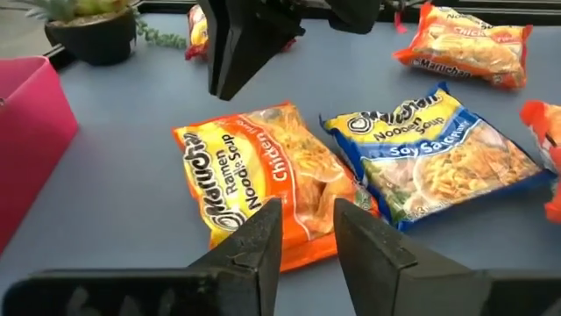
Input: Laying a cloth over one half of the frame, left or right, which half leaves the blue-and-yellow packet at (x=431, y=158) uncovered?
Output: left
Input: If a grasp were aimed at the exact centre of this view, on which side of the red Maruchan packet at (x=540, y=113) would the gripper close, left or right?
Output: left
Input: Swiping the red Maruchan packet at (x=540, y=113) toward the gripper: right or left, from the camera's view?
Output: left
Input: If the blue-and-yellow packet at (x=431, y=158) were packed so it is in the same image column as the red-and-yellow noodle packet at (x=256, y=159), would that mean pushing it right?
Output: no
